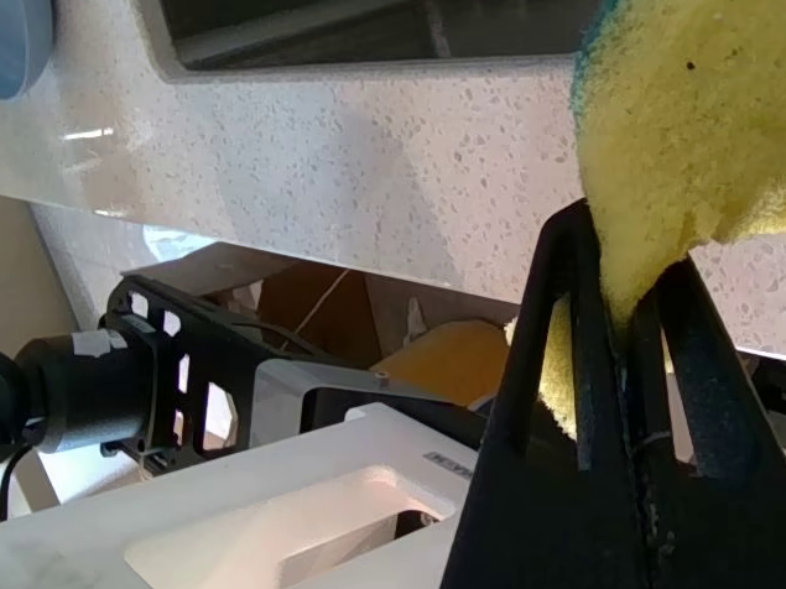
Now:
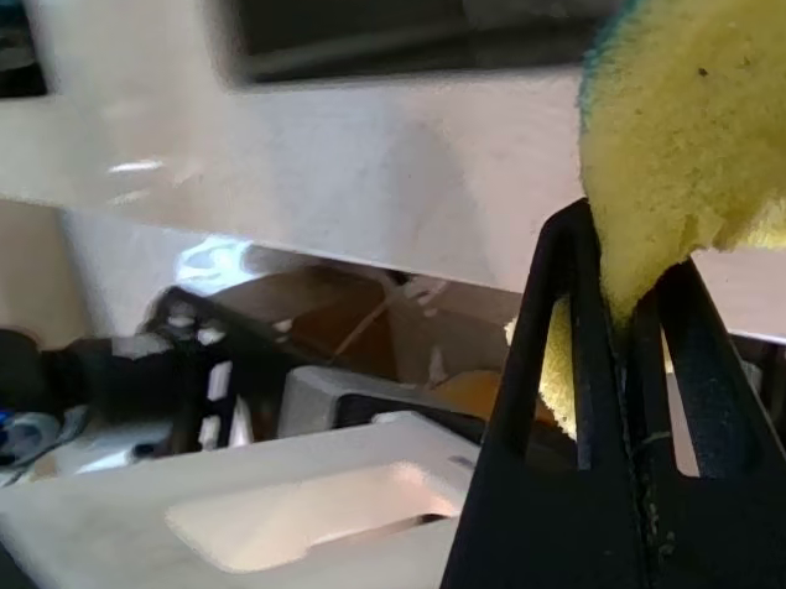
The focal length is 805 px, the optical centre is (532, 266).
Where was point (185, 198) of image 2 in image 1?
[131, 191]
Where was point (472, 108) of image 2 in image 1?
[423, 104]
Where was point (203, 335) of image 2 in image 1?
[167, 325]
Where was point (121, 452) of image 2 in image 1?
[91, 449]
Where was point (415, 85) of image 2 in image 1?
[361, 79]
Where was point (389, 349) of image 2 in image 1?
[366, 304]
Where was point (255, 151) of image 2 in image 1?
[200, 144]
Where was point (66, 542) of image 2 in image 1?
out of view
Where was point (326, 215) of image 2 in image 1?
[279, 212]
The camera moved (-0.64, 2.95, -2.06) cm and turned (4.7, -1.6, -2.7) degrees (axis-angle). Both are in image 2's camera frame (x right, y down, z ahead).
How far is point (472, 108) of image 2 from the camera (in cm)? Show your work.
Same point in image 1: (423, 104)
Lens distortion: small
Corrected for the turn = (423, 104) rotated by (-4.7, 1.6, 2.7) degrees = (453, 168)
Disparity in y = 168 - 108 = 60 px
Pixels from centre = 168 - 266 = -98 px
Depth = (focal length · move down - pixels from centre · move ahead) / disparity = (805 · 2.95 - (-98) · (-2.06)) / 60 = (2374.75 - 201.88) / 60 = 2172.87 / 60 = 36.2 cm
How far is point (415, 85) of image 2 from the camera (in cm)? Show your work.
Same point in image 1: (361, 79)
Lens distortion: small
Corrected for the turn = (361, 79) rotated by (-4.7, 1.6, 2.7) degrees = (394, 141)
Disparity in y = 141 - 85 = 56 px
Pixels from centre = 141 - 266 = -125 px
Depth = (focal length · move down - pixels from centre · move ahead) / disparity = (805 · 2.95 - (-125) · (-2.06)) / 56 = (2374.75 - 257.5) / 56 = 2117.25 / 56 = 37.8 cm
